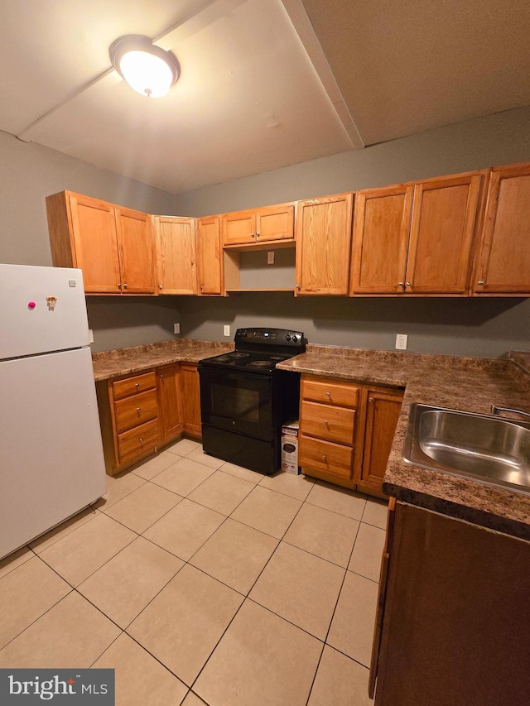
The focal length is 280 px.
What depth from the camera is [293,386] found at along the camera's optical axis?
248cm

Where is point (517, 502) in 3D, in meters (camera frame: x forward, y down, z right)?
(0.71, 0.38, 0.63)

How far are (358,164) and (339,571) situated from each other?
2817 mm

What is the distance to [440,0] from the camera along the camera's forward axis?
1110mm

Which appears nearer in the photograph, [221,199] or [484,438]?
[484,438]

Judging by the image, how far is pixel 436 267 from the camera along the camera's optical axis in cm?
186

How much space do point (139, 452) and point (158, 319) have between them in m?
1.46

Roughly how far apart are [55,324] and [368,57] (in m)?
2.19

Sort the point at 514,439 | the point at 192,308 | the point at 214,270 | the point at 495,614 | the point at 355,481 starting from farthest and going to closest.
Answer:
the point at 192,308
the point at 214,270
the point at 355,481
the point at 514,439
the point at 495,614

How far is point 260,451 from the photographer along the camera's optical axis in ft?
7.64

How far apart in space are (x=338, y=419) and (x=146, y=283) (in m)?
2.13

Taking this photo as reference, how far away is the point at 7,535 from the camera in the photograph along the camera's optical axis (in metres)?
1.54

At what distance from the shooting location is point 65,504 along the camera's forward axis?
5.89 feet

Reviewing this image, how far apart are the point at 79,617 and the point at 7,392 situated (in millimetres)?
1150

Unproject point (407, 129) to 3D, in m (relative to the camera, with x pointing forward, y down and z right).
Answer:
(1.97, -1.57, 1.00)

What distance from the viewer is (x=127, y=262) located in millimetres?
2496

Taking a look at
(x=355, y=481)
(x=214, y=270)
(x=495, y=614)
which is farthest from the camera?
(x=214, y=270)

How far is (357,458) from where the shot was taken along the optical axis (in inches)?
81.0

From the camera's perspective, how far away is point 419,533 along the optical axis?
0.77m

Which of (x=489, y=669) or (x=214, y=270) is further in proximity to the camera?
(x=214, y=270)

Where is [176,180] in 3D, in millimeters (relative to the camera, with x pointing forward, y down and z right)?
(2859, -1766, -900)

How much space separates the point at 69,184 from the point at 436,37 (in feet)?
8.61

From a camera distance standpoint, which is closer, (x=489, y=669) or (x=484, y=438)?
(x=489, y=669)
